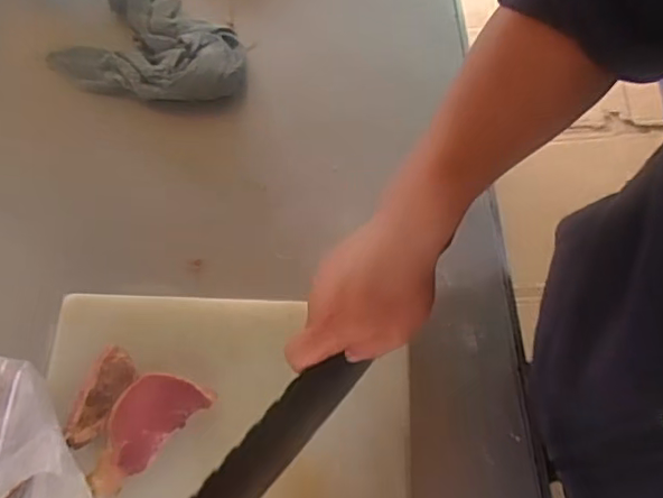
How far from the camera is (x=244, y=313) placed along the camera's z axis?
595 millimetres

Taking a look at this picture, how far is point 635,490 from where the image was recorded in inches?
14.24

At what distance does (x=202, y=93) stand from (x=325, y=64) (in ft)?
0.447

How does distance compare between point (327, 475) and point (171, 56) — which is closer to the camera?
point (327, 475)

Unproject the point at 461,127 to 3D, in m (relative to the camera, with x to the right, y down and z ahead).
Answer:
(0.084, -0.079, 0.418)

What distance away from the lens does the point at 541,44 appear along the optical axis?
40.6 cm

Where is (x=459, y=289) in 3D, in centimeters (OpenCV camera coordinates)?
(11.9, 3.7, 61.4)

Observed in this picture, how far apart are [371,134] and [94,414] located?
0.373 meters

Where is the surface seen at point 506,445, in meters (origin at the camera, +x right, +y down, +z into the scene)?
(0.147, 0.164, 0.570)

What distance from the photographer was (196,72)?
0.660 meters

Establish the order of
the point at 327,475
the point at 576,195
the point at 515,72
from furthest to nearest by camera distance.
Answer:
1. the point at 576,195
2. the point at 327,475
3. the point at 515,72

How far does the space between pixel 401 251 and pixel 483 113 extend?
10.5 cm

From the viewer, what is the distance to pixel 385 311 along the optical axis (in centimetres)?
44.6

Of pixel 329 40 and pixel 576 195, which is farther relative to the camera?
pixel 576 195

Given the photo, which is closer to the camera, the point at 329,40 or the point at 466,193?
the point at 466,193

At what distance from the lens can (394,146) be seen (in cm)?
67.1

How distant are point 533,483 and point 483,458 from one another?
4.4 centimetres

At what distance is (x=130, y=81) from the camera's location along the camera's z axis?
0.682m

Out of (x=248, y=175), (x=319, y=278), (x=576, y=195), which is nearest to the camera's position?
(x=319, y=278)

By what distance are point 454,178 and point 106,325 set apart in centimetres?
33.8

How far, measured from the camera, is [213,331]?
1.929 feet

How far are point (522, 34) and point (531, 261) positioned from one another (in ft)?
3.770

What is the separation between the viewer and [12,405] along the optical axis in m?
0.500
